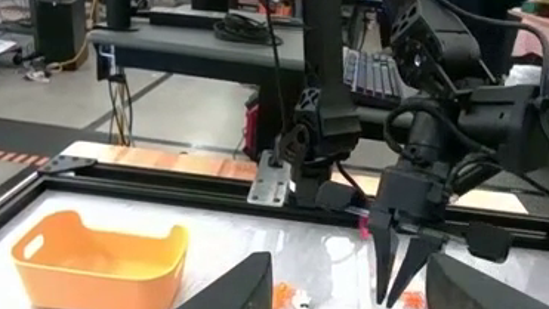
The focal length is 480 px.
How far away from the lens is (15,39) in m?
4.38

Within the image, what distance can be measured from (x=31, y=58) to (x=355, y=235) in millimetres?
4099

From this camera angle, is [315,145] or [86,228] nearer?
[86,228]

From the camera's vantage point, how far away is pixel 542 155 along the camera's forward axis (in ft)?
1.30

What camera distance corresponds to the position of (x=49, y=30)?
13.181ft

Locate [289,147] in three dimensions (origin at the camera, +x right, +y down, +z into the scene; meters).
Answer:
(0.020, -0.009, 0.632)

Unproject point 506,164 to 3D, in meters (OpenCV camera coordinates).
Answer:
(0.197, 0.009, 0.393)

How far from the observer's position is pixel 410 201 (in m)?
0.41

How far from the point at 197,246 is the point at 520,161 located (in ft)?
1.21

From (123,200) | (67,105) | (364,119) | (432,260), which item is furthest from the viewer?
(67,105)

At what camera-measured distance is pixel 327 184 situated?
0.48m

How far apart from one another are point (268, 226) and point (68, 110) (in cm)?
311.8

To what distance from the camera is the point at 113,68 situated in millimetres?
1060

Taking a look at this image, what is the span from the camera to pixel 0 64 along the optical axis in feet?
13.21

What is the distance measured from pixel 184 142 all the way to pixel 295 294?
8.287 ft

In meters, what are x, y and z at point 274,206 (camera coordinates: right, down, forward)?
(0.001, 0.071, 0.653)

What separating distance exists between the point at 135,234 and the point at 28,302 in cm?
11.8

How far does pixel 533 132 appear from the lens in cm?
38.7

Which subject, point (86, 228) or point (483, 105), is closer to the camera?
point (483, 105)

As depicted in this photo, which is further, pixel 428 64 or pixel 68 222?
pixel 68 222

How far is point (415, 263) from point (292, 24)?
90.0 centimetres

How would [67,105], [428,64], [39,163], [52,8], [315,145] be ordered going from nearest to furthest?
[428,64] < [315,145] < [39,163] < [67,105] < [52,8]

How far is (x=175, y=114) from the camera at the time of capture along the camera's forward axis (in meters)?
3.40
